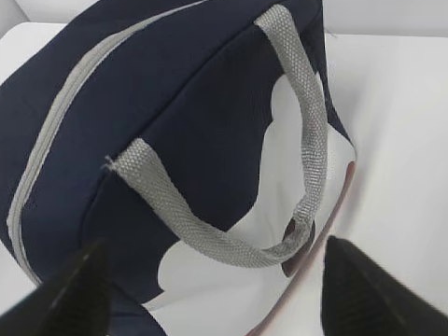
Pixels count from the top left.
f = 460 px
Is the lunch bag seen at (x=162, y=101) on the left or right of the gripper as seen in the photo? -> I'm going with left.
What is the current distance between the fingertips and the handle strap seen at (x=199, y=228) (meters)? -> 0.120 m, roughly.
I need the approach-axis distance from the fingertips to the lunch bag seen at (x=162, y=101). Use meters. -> About 0.112 m.
